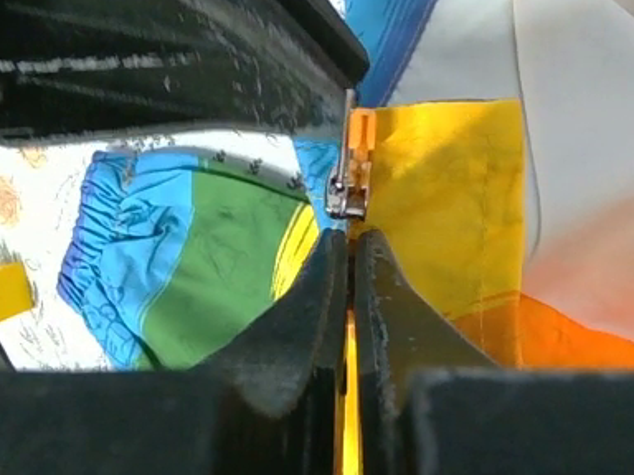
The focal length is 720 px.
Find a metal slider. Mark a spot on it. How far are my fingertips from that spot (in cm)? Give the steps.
Where the fingertips would meet: pixel (352, 243), depth ≈ 14.9 cm
Metal slider: pixel (347, 188), depth ≈ 14.1 cm
Forward = object depth − fingertip depth = 14.1 − 14.9 = -0.8 cm
Right of the fingertips ≈ -0.1 cm
Down from the fingertips ≈ -1.2 cm
Distance = √(forward² + right² + down²) = √((-0.8)² + (-0.1)² + (-1.2)²) = 1.4 cm
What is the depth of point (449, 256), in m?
0.145
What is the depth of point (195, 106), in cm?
15.0
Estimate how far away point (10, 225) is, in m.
0.357
